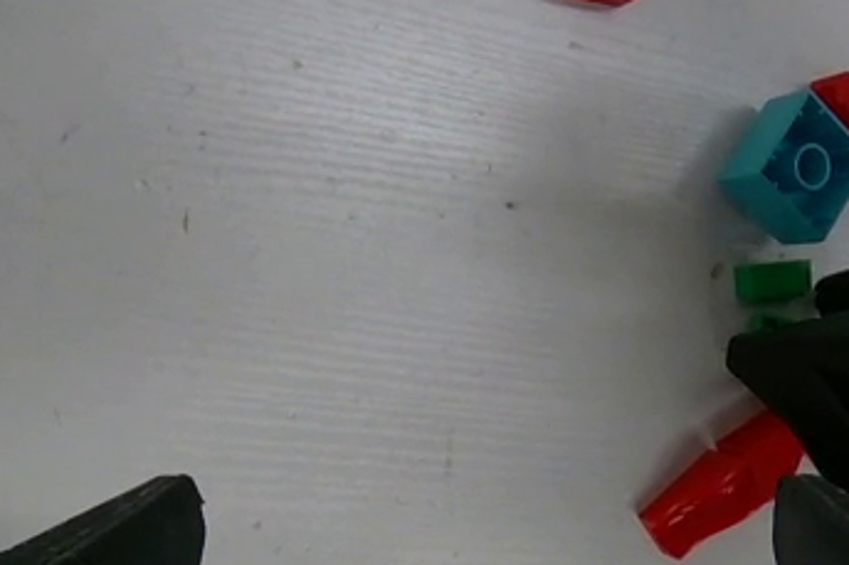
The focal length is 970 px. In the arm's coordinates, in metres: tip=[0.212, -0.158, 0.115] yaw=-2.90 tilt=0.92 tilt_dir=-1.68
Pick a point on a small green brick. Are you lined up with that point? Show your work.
Small green brick: at (761, 280)
Where the gripper would land if lowered vertically: (320, 438)
Offset right in the picture: about 0.132 m
Offset up in the picture: about 0.043 m
Picture right, in the arm's axes = (cos(yaw), sin(yaw)) = (cos(-2.90), sin(-2.90)) = (-0.971, -0.239)
Picture up, in the arm's axes = (-sin(yaw), cos(yaw)) = (0.239, -0.971)
Move = offset right * picture right + offset up * picture up = 0.132 * (-0.971, -0.239) + 0.043 * (0.239, -0.971) = (-0.118, -0.073) m
Target = tip + move = (0.212, -0.158) + (-0.118, -0.073) = (0.094, -0.231) m
Length of the move = sqrt((-0.118)^2 + (-0.073)^2) = 0.139 m
Lined up (within 0.02 m)? 0.139 >= 0.02, so no
